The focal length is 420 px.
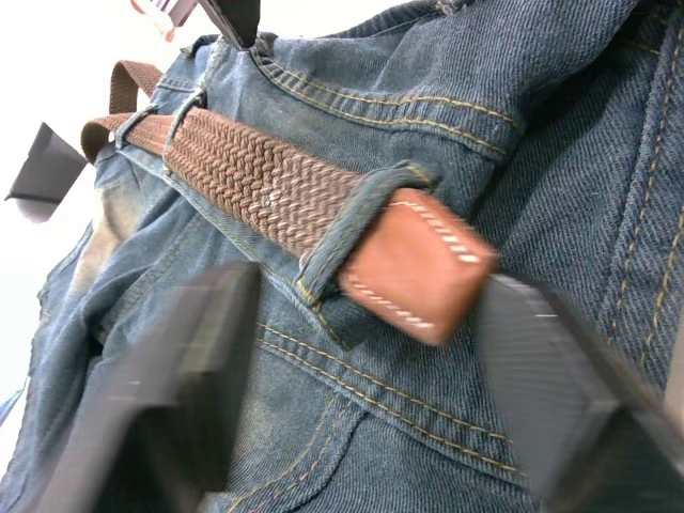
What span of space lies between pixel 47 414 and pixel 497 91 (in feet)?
0.823

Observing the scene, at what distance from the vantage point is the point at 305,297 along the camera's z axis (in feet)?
0.357

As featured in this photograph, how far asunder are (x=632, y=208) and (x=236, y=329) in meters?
0.085

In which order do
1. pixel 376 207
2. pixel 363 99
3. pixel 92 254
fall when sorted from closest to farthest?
pixel 376 207 → pixel 363 99 → pixel 92 254

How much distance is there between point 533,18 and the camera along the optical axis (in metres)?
0.097

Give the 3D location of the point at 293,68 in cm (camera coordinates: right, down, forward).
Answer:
(-2.1, -7.8, 17.8)

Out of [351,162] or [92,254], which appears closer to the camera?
[351,162]

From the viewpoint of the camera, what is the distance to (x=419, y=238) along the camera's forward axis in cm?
9.5

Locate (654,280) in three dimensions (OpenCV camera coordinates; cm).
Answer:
(6.3, 0.5, 8.4)

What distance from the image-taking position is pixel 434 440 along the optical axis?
3.91 inches

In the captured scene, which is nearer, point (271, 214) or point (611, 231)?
point (611, 231)

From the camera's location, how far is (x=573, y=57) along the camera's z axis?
94 mm

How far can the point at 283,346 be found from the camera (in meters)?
0.138

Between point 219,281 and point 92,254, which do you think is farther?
point 92,254

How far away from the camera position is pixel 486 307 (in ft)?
0.289

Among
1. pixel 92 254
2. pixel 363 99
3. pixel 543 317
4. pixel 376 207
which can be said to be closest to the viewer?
pixel 543 317

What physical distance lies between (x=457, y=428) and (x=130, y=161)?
11.67 inches

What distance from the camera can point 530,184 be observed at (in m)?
0.109

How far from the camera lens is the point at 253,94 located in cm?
18.3

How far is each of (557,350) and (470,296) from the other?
0.025 metres

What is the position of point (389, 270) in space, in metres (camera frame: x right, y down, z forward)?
(0.011, 0.004, 0.096)

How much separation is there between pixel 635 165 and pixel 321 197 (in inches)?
3.07

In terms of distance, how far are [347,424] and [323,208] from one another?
6.1cm
